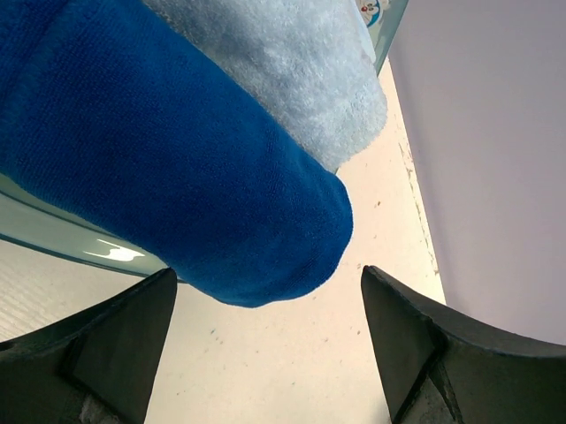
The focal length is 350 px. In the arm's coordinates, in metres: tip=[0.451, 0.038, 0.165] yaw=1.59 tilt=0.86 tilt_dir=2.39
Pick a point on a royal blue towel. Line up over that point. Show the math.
Royal blue towel: pixel (126, 130)
Where the gripper would land: (263, 268)
Offset right in the image ~ -0.053 m
Offset up in the image ~ 0.060 m
Image right, in the arm's axes = (cos(yaw), sin(yaw)) = (cos(1.59), sin(1.59)) = (-0.019, 1.000)
Image up, in the arm's axes = (-sin(yaw), cos(yaw)) = (-1.000, -0.019)
Move = offset right * image right + offset up * image up = -0.053 * (-0.019, 1.000) + 0.060 * (-1.000, -0.019) = (-0.059, -0.054) m
Target = tip + move = (0.451, 0.038) + (-0.059, -0.054) = (0.392, -0.016) m
Length of the move = sqrt((-0.059)**2 + (-0.054)**2) = 0.080 m
Already lined up (within 0.02 m)? 0.080 >= 0.02, so no
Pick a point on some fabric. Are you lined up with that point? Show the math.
Fabric: pixel (294, 52)
Where the gripper would land: (263, 268)
Offset right in the image ~ 0.031 m
Offset up in the image ~ 0.093 m
Image right, in the arm's axes = (cos(yaw), sin(yaw)) = (cos(1.59), sin(1.59)) = (-0.019, 1.000)
Image up, in the arm's axes = (-sin(yaw), cos(yaw)) = (-1.000, -0.019)
Move = offset right * image right + offset up * image up = 0.031 * (-0.019, 1.000) + 0.093 * (-1.000, -0.019) = (-0.094, 0.029) m
Target = tip + move = (0.451, 0.038) + (-0.094, 0.029) = (0.357, 0.067) m
Length of the move = sqrt((-0.094)**2 + 0.029**2) = 0.098 m
Lined up (within 0.02 m)? 0.098 >= 0.02, so no
